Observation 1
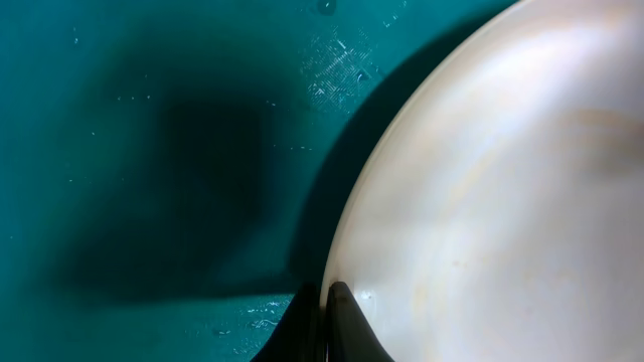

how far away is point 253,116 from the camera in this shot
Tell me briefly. Estimated at 9 cm.
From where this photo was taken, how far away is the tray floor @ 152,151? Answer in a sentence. It's 9 cm away.
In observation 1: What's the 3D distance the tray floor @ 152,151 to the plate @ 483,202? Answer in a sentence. I get 10 cm.
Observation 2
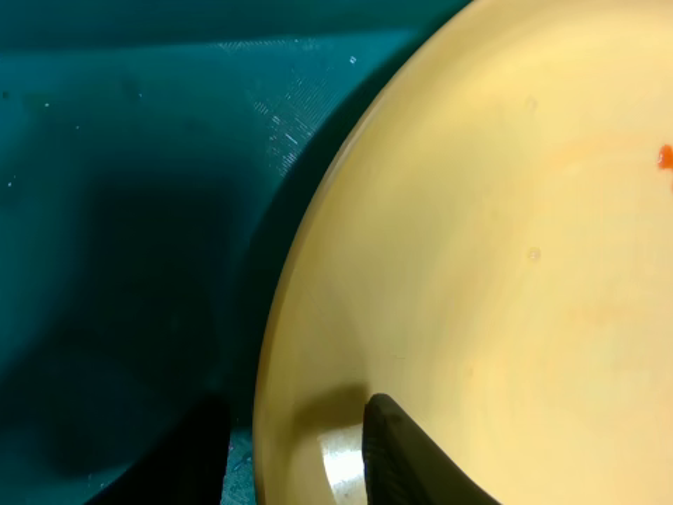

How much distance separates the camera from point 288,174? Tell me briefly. About 9 cm.
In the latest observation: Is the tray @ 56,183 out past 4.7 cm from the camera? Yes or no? yes
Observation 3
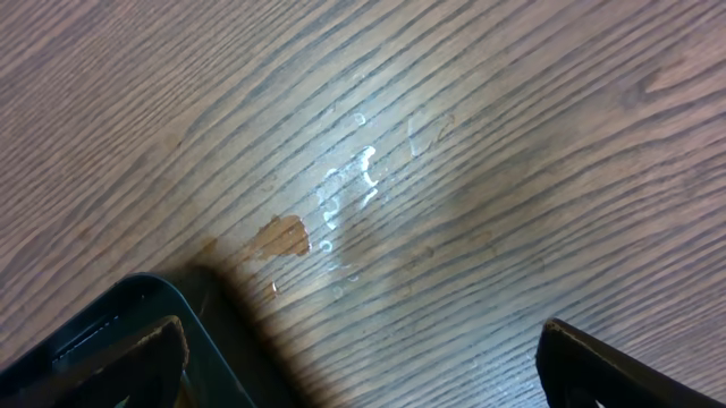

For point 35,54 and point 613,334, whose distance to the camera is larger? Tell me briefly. Point 35,54.
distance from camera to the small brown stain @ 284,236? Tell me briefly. Estimated at 21 cm.
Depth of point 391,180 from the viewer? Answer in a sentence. It's about 20 cm away.
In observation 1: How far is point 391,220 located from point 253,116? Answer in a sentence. I'd say 5 cm.
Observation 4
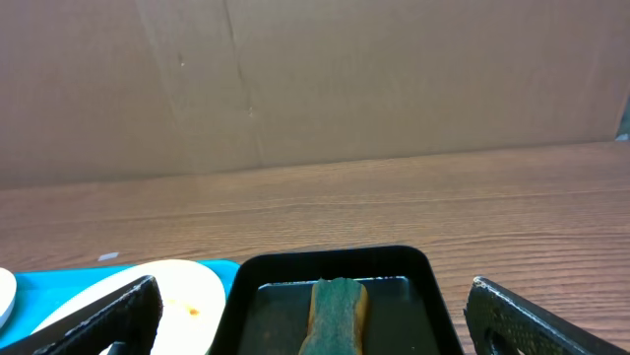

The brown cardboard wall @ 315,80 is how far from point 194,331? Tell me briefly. Close to 43 cm.
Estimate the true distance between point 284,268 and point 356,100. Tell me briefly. ~36 cm
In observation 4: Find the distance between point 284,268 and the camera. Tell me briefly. Estimated at 34 cm.
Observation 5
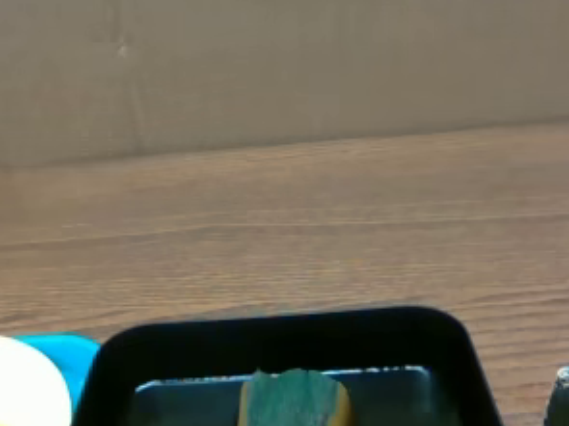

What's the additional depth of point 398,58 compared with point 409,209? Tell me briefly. About 9 cm.
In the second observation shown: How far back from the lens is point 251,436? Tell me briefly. Depth: 10 cm.
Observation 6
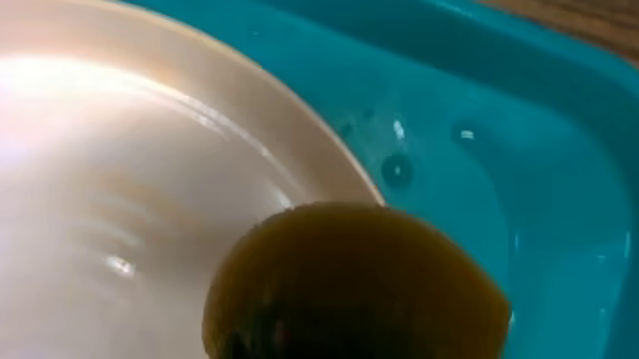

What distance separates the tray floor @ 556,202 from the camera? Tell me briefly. Maybe 16 cm.
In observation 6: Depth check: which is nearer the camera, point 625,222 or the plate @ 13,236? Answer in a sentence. It's the plate @ 13,236.
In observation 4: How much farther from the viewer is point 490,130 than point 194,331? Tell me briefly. 28 cm behind.
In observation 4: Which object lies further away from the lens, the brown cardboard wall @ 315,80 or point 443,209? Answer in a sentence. My answer is the brown cardboard wall @ 315,80.
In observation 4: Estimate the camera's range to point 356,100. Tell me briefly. Depth: 58 cm.
